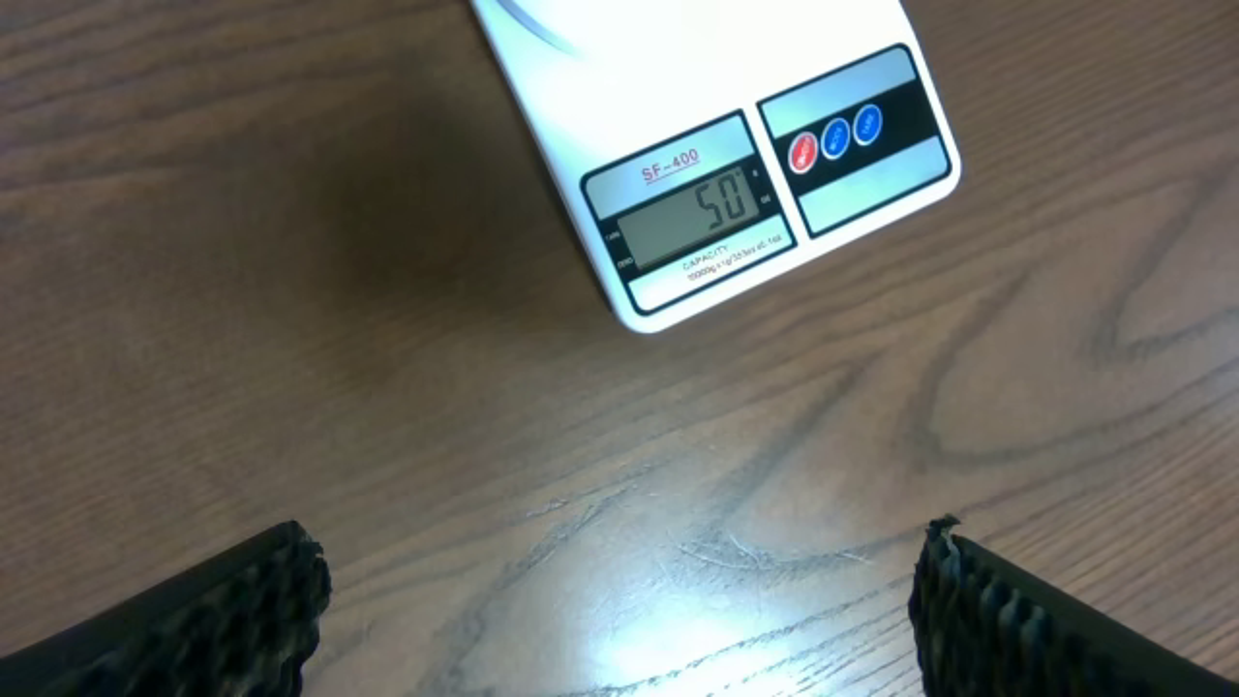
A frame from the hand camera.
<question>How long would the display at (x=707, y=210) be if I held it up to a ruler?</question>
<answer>5.0 centimeters.</answer>
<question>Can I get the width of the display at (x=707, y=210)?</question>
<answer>2.0 centimeters.</answer>
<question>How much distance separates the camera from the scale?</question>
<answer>23.2 centimeters.</answer>
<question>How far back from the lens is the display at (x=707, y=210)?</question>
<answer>23.1 centimeters.</answer>
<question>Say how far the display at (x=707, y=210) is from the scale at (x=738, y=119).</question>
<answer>3.6 centimeters.</answer>
